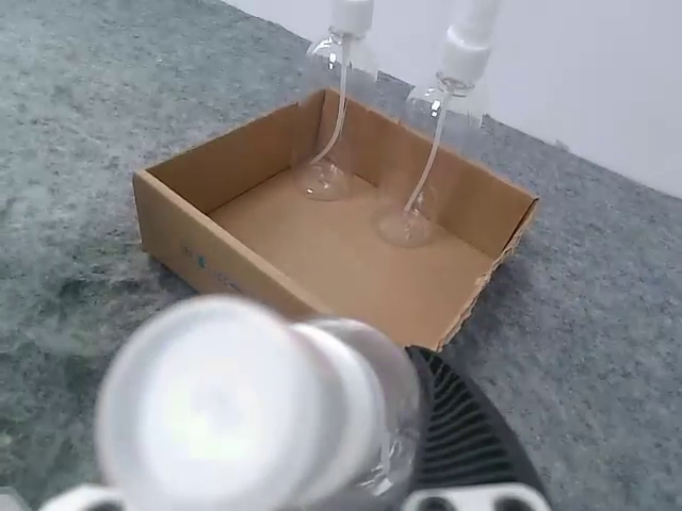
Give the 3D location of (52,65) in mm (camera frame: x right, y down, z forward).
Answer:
(-228, -146, 367)

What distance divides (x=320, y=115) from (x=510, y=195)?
0.126m

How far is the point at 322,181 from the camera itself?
12.84 inches

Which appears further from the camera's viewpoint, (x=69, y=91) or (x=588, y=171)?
(x=588, y=171)

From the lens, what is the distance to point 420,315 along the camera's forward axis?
26.5 cm

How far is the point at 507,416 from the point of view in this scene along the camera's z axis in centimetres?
23.5

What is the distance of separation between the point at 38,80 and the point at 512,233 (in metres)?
0.350

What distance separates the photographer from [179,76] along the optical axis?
0.392 meters

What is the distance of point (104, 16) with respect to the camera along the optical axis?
1.443ft

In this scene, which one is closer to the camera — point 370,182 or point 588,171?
point 370,182

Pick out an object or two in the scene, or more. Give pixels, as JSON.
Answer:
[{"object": "topped bottle", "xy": [245, 414]}]

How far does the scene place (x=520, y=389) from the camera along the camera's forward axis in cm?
24.8

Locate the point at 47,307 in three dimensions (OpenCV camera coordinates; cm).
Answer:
(-14.2, 2.4, 22.6)

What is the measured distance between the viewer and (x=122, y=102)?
35.1 centimetres

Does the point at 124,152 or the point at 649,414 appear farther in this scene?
the point at 124,152

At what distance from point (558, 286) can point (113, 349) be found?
0.257 m

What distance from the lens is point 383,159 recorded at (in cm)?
31.9

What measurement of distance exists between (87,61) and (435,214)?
11.89 inches
